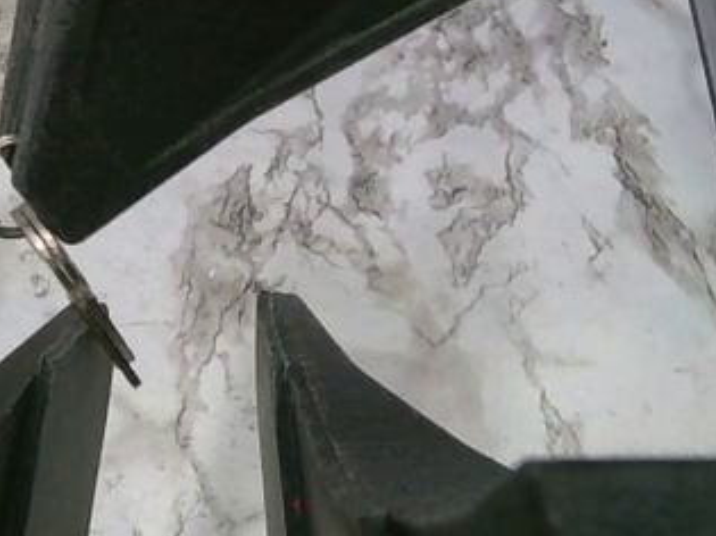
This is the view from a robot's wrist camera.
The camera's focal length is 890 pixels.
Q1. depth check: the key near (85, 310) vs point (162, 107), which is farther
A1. key near (85, 310)

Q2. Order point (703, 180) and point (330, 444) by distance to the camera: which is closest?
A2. point (330, 444)

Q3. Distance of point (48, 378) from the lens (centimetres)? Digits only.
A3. 10.0

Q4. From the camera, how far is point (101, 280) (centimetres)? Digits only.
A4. 31.8

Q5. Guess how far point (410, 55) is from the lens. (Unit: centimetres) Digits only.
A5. 44.8

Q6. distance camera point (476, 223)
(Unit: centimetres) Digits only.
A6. 37.6

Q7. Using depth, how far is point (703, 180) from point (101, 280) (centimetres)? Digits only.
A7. 27.1

